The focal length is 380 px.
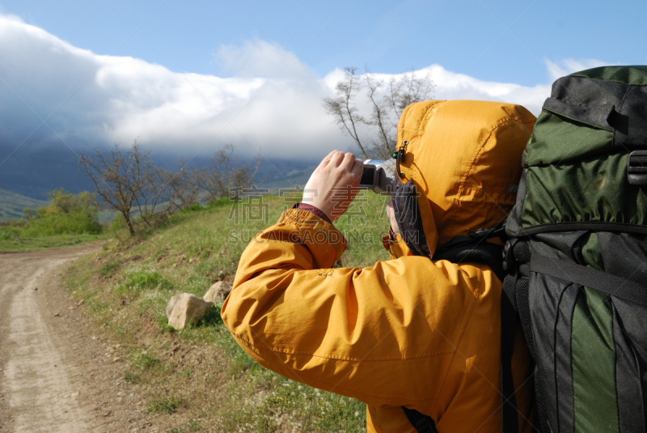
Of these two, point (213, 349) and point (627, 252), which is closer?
point (627, 252)

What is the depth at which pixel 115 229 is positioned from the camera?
18.8m

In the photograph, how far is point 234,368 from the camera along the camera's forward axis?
502cm

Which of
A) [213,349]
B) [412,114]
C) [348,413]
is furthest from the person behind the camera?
[213,349]

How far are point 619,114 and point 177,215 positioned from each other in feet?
66.9

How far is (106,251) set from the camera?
53.6 feet

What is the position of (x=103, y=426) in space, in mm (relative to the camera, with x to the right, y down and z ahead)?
(-2550, 2442, 4367)

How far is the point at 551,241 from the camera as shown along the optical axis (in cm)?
100

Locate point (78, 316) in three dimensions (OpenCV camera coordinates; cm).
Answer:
(-562, 228, 862)

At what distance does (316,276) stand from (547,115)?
806mm

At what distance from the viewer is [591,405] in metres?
0.92

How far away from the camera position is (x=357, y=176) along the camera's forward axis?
4.78ft

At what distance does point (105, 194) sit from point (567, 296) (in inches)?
772

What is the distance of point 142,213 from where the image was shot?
18.2m

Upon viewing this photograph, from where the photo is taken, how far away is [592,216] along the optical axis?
917mm

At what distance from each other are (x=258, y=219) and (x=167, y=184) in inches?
338

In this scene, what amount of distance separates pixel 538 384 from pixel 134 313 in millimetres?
8137

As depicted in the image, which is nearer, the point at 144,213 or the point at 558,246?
the point at 558,246

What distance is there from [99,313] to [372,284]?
9114 millimetres

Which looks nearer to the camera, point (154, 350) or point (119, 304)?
point (154, 350)

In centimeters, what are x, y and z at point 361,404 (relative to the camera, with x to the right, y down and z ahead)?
(35, 172, 345)

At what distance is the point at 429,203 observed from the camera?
1.32m

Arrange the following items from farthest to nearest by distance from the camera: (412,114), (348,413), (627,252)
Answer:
(348,413), (412,114), (627,252)
